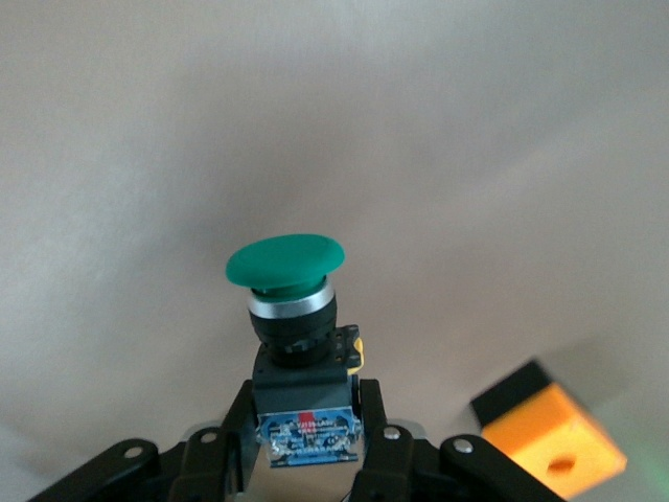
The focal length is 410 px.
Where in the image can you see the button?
x=287, y=263
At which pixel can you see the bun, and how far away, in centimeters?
I can't find the bun in this picture.
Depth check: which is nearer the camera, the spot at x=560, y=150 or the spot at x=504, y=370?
The spot at x=560, y=150 sits closer.
